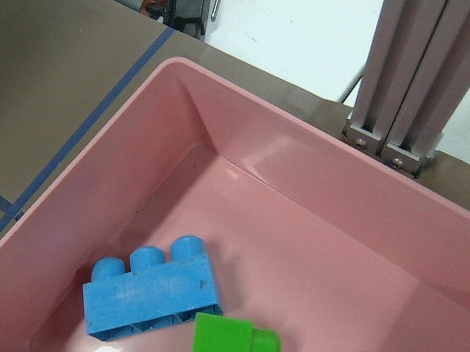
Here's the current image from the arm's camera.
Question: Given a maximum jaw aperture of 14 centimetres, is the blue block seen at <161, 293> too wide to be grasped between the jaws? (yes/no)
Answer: No

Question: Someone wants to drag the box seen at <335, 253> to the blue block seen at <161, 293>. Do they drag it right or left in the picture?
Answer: Left

